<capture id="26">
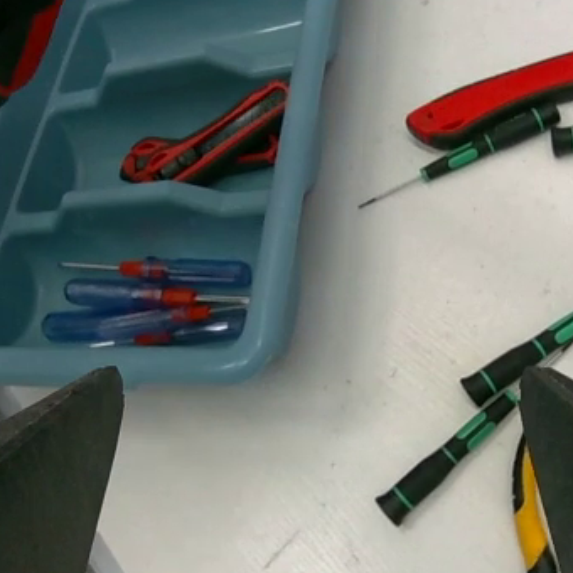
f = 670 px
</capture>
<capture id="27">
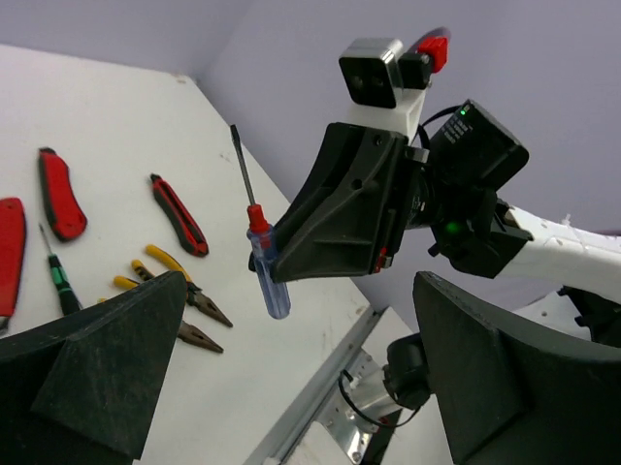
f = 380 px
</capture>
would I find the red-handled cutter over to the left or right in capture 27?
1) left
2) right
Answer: 1
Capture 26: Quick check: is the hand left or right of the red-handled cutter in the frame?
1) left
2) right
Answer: 1
